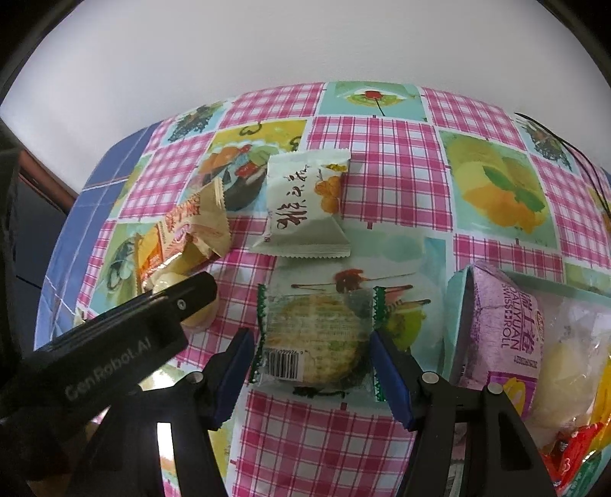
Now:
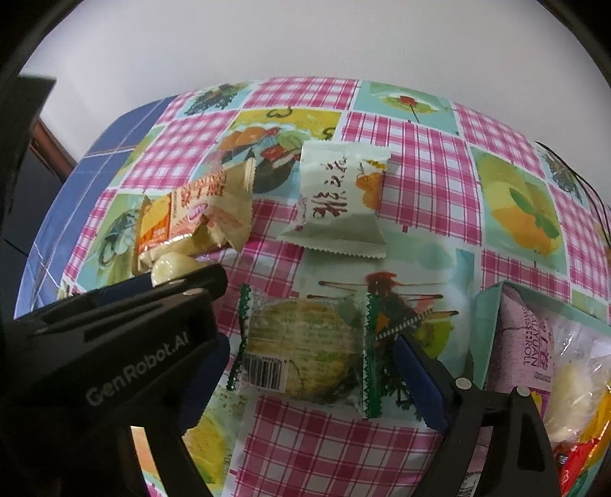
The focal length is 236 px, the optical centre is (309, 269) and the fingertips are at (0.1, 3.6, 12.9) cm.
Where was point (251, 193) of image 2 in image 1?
[224, 210]
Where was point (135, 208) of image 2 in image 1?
[134, 236]
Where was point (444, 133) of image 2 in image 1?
[411, 121]
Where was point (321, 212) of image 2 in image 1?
[284, 222]
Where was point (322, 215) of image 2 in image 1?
[284, 225]
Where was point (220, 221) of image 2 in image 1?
[203, 235]
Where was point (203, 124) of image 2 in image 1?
[185, 150]
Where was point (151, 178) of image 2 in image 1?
[144, 207]
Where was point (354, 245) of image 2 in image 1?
[319, 248]
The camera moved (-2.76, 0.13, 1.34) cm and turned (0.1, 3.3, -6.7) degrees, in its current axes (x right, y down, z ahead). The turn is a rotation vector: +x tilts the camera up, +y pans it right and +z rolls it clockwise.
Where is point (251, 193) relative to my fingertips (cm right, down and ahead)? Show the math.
Same point in image 1: (224, 210)
Lens distortion: small
Without the rotation = (224, 210) rotated by (-0.1, -3.3, 6.7) degrees = (216, 199)
Shift in x = 216 - 251 = -35 px
Pixels from centre = 216 - 309 = -93 px
Depth = (focal length * move right - pixels from centre * move ahead) / shift = (236 * (-2.76) - (-93) * 1.34) / (-35) = (-651.36 - (-124.62)) / (-35) = -526.74 / (-35) = 15.0 cm
Right of the camera ≈ -3.9 cm
Down from the camera ≈ -5.1 cm
From the fingertips = (right, down, depth) - fingertips = (-3.9, -5.1, 15.0) - (0.1, 3.6, 12.9) = (-4.0, -8.7, 2.1) cm
Is that point where the fingertips would close? no
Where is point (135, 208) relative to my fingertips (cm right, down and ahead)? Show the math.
Same point in image 1: (134, 236)
Lens distortion: too large to triangulate
Depth by eye ≈ 18.4 cm
Right of the camera ≈ -17.6 cm
Down from the camera ≈ -6.2 cm
From the fingertips = (right, down, depth) - fingertips = (-17.6, -6.2, 18.4) - (0.1, 3.6, 12.9) = (-17.7, -9.8, 5.5) cm
Is that point where the fingertips would close? no
